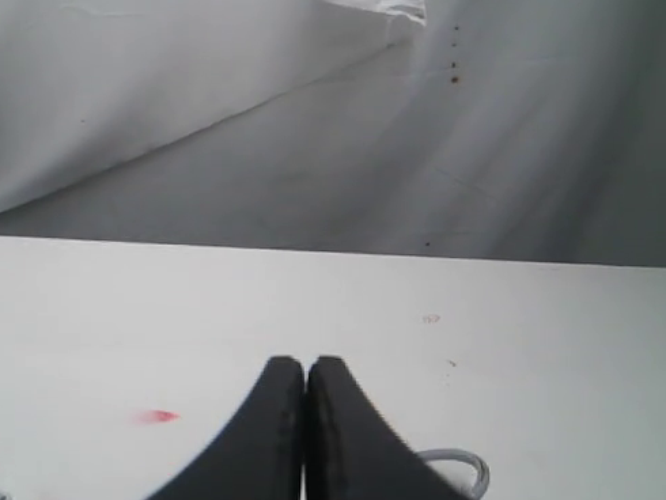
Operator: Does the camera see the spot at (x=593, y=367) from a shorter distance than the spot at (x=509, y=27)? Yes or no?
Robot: yes
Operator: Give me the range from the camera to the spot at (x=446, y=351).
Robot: 54.0 cm
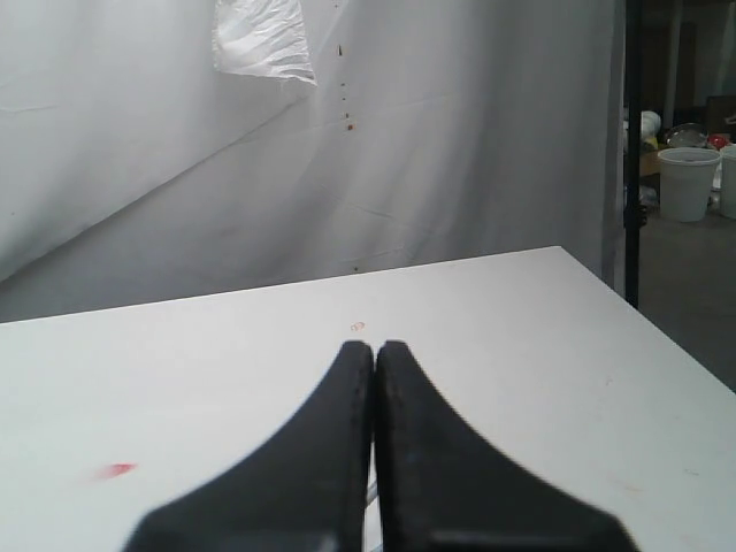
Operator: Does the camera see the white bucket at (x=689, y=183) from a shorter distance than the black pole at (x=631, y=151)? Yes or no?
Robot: no
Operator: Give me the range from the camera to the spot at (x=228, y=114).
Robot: 83.4 cm
